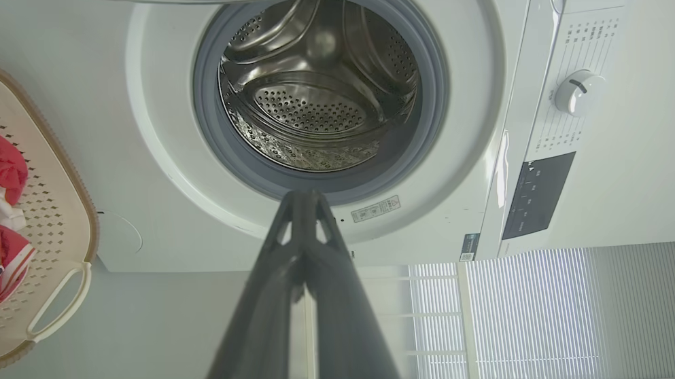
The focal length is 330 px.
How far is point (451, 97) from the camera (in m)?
0.43
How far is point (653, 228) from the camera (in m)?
0.59
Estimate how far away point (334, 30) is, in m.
0.76
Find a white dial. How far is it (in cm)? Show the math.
Location: (578, 94)
Edges: (570, 113), (588, 71)
Apparent span = √((588 - 570)² + (113 - 71)²) = 46 px
True span ≈ 5.6 cm
Distance = focal length · true span / apparent span = 330 · 5.6 / 46 = 40.2 cm
